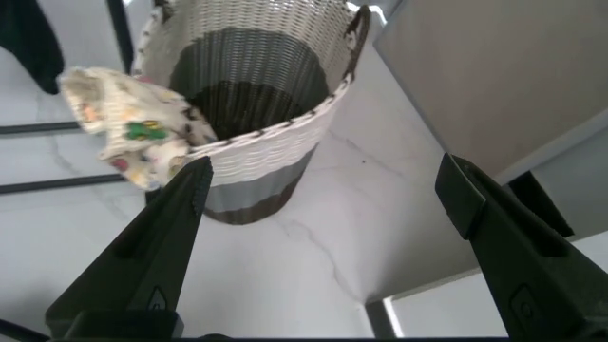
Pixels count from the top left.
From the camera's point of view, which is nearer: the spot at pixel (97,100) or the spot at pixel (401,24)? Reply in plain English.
Should be the spot at pixel (97,100).

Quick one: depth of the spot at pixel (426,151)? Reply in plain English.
Maybe 1119 millimeters.

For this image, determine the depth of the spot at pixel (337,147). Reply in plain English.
It's 994 millimeters away.

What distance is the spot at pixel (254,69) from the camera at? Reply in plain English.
The depth is 789 millimeters.

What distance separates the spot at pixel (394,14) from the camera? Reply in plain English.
Depth: 1283 millimeters.

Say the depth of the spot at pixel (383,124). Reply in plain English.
That's 1113 millimeters.

